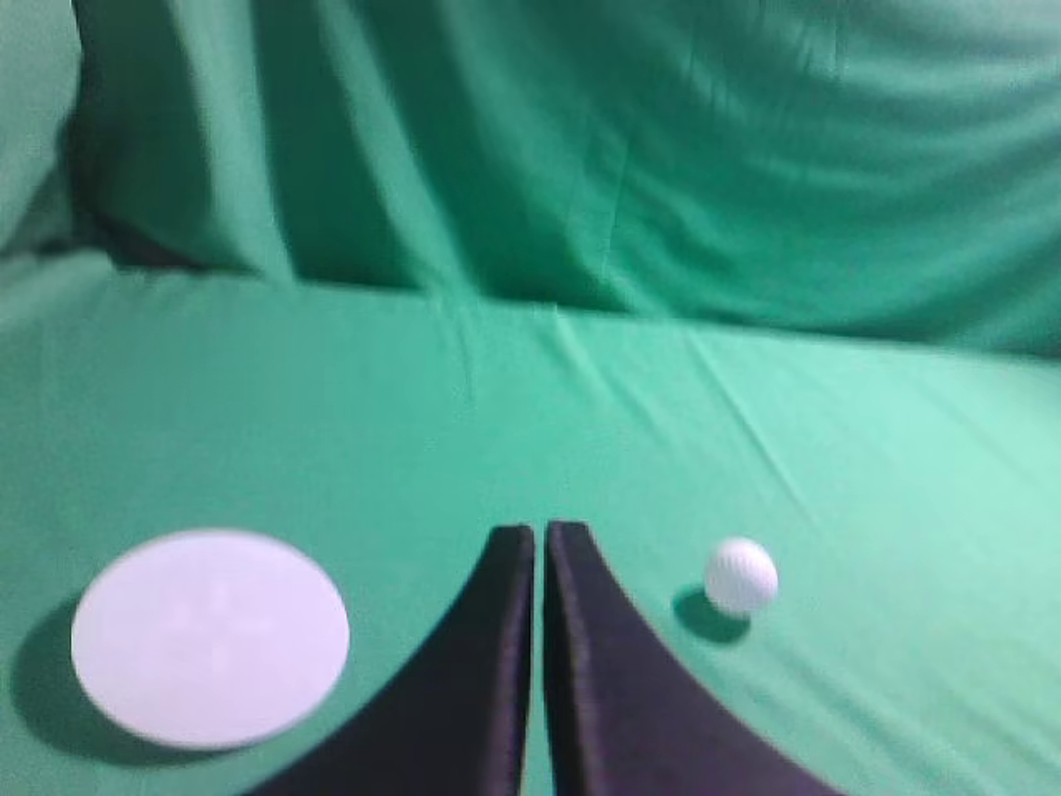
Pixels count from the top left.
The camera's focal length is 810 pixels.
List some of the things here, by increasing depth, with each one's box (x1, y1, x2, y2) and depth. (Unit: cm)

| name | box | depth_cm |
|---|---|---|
| white plate | [71, 529, 350, 750] | 37.4 |
| white ball | [706, 537, 779, 617] | 43.8 |
| green cloth | [0, 254, 1061, 796] | 54.0 |
| green cloth | [0, 0, 81, 254] | 57.9 |
| green cloth | [75, 0, 1061, 353] | 79.4 |

